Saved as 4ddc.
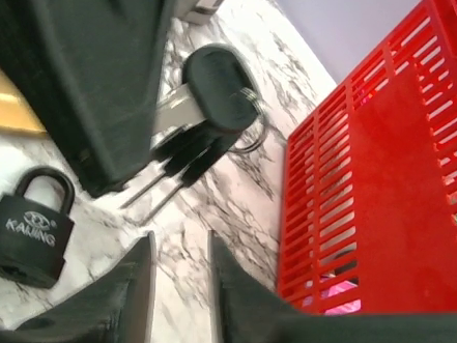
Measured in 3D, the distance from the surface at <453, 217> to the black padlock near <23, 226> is 26.8 cm.
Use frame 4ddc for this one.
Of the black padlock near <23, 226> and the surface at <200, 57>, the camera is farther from the black padlock near <23, 226>.
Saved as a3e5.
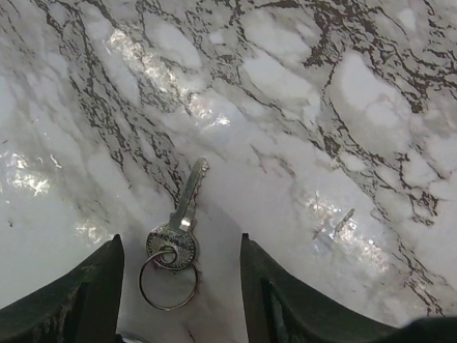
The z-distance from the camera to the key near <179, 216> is 15.4 cm.
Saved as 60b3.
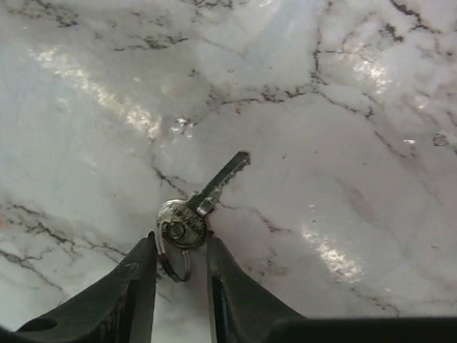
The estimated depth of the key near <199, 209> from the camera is 14.5 cm.
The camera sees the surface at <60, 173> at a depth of 14.5 cm.
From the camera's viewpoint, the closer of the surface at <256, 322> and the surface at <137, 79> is the surface at <256, 322>.
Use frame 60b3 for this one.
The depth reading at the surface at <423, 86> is 13.0 cm.
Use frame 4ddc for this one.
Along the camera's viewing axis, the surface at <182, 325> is 31.6 cm out.
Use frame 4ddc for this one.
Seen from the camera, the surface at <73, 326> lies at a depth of 7.0 cm.
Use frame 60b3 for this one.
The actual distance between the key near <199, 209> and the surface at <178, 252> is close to 2.0 cm.
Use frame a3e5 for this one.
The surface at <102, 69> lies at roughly 15.1 cm from the camera.
